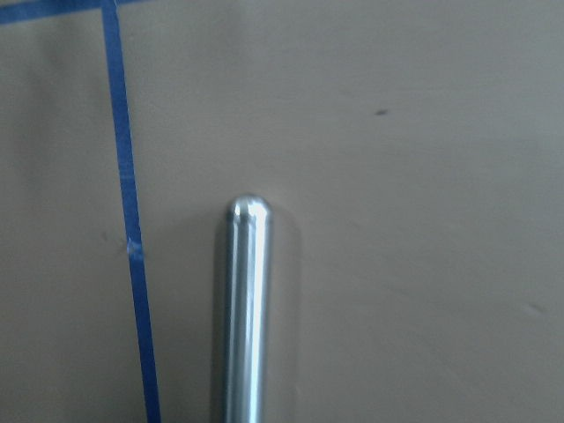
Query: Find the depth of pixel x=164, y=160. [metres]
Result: 0.220 m
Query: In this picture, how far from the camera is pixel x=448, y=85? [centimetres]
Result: 17.9 cm
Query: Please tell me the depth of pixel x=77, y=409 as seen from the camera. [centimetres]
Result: 26.7 cm
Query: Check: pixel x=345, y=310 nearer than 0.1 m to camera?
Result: no
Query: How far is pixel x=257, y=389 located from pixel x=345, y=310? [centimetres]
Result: 6.2 cm
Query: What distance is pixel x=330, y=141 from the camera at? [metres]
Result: 0.196 m
